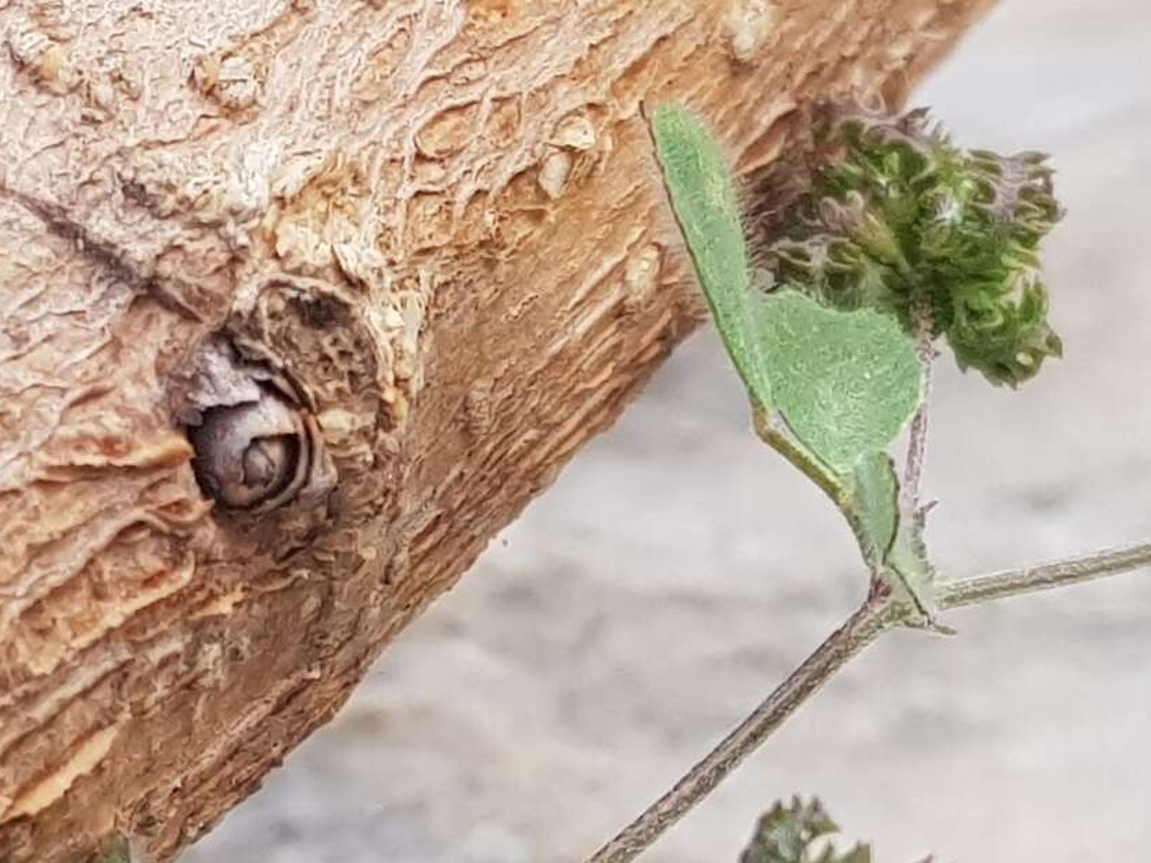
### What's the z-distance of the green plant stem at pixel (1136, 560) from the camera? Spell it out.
Eleven centimetres.

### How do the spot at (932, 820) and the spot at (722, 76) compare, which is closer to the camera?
The spot at (722, 76).

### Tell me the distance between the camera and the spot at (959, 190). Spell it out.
Twelve centimetres.

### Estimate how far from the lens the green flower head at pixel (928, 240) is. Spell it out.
Twelve centimetres.

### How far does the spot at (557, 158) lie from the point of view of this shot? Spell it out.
Twelve centimetres.

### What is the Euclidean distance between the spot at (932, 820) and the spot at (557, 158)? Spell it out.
Four centimetres.

